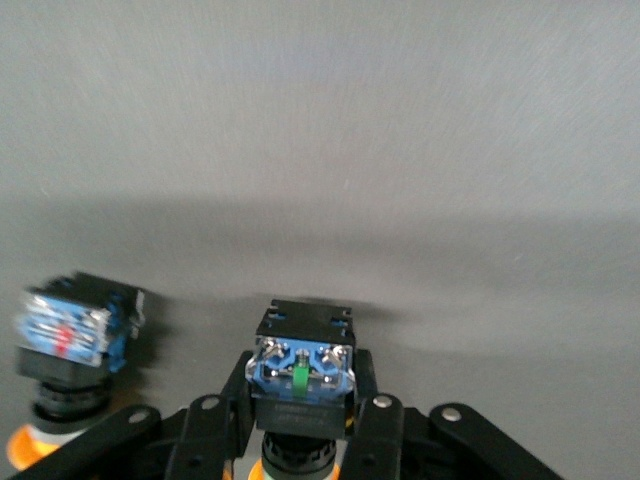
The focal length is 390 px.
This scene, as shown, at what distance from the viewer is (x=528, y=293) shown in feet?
0.54

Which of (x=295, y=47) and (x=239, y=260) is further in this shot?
(x=239, y=260)

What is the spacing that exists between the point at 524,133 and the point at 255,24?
113mm

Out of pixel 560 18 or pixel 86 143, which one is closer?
pixel 560 18

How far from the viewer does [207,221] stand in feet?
0.55

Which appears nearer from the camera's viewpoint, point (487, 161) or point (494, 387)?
point (487, 161)

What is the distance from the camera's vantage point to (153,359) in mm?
184

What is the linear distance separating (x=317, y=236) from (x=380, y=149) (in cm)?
4.4

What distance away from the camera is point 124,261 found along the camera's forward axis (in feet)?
0.57

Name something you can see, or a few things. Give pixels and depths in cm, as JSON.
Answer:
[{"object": "yellow button", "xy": [300, 376], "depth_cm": 12.9}]

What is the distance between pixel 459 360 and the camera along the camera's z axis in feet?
0.57

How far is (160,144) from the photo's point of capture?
0.16 m

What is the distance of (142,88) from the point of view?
15.6cm

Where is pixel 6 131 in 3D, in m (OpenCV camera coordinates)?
(-0.135, -0.047, 0.163)

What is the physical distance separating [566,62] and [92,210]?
0.20 meters

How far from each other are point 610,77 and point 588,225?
56 mm

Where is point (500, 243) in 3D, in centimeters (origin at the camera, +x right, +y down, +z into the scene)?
(7.4, 0.1, 16.1)

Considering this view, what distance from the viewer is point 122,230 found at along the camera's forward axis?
0.560 ft
